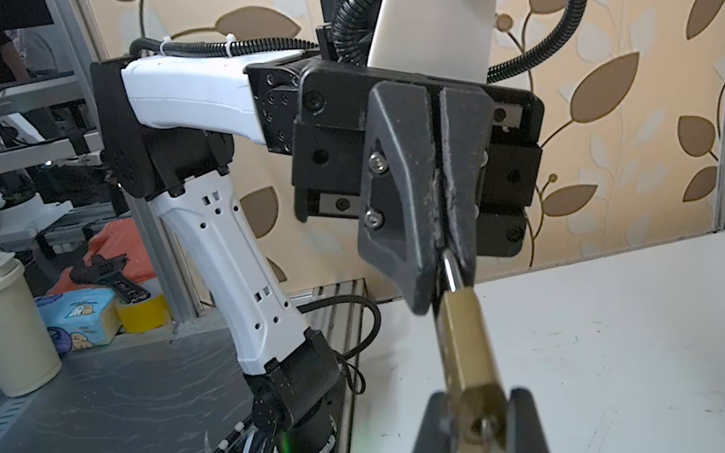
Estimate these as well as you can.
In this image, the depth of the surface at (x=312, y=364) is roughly 565 mm.
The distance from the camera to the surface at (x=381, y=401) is 663 mm.
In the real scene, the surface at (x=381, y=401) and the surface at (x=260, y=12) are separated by 544 mm, point to point.
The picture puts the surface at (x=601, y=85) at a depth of 704 mm.
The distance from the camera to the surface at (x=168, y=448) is 698 mm.
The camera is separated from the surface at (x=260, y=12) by 702 mm.
